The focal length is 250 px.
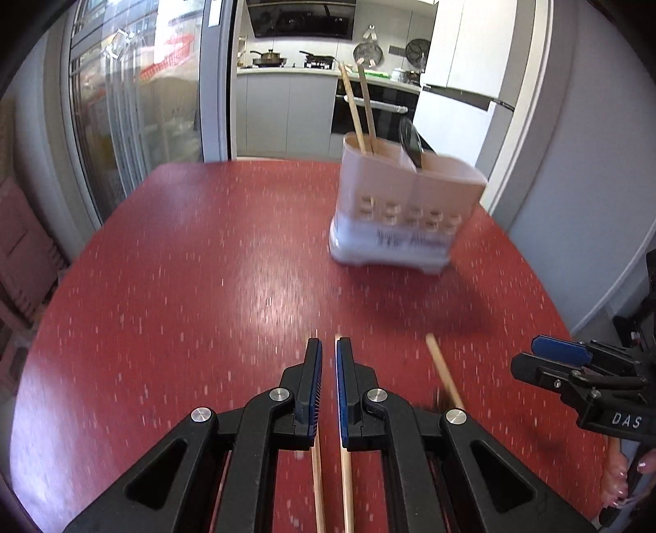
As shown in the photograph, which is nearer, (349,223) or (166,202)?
(349,223)

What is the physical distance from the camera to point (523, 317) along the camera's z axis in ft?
0.893

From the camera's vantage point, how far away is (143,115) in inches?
17.40

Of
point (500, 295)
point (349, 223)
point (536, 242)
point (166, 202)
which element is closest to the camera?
point (349, 223)

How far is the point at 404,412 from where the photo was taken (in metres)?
0.069

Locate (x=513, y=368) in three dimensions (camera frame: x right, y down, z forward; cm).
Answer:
(12.2, 5.9, 13.0)

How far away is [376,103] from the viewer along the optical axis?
4.771 feet

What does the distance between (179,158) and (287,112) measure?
1324 millimetres

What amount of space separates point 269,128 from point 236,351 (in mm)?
1982

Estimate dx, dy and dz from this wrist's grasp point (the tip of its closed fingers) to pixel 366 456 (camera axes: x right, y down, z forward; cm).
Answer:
(2.7, 9.9, 2.6)

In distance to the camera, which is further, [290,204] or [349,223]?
[290,204]

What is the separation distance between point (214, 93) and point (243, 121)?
156.9cm

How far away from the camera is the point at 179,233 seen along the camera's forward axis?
12.04 inches

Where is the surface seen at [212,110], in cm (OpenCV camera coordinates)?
(-26.4, -38.0, 42.5)

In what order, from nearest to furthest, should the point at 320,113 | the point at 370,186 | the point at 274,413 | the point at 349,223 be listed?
the point at 274,413 < the point at 370,186 < the point at 349,223 < the point at 320,113

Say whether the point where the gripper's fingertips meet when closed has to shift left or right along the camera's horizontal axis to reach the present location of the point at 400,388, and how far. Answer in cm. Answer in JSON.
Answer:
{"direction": "right", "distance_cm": 6.1}

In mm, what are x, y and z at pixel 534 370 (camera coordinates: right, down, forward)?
(130, 57, 115)

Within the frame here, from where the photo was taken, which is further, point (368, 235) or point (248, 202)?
point (248, 202)

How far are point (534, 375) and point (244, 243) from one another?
0.323m

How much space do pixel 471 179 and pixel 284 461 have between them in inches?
13.33

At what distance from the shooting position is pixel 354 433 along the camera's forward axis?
0.066 meters

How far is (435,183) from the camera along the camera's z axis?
213mm

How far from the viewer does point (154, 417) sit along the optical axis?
148mm

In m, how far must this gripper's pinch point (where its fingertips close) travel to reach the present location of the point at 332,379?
0.084

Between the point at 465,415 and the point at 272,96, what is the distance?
6.773ft

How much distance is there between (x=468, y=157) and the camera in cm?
57.4

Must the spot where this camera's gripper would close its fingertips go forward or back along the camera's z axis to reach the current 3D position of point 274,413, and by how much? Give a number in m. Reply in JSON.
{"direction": "back", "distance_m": 0.060}
